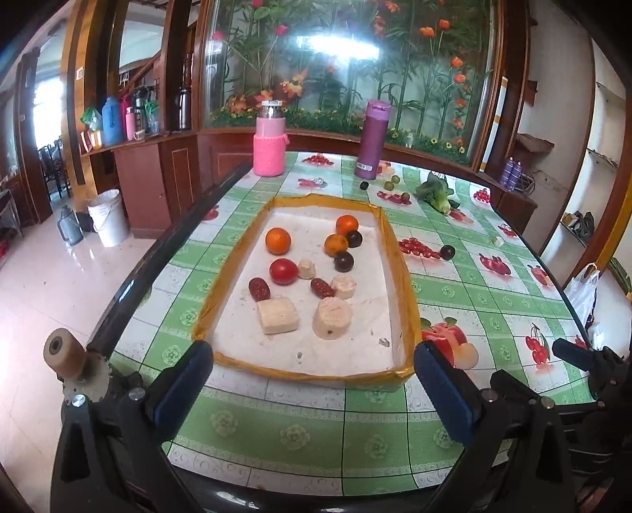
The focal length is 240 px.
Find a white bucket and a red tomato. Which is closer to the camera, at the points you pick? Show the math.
White bucket: pixel (108, 221), depth ≈ 126.5 cm
Red tomato: pixel (284, 271), depth ≈ 26.6 cm
Compare the depths: 26.6 < 126.5
Answer: red tomato
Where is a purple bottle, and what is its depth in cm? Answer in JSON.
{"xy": [376, 122], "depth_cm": 50.6}
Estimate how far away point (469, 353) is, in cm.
22.8
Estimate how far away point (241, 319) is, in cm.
23.5
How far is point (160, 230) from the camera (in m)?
1.440
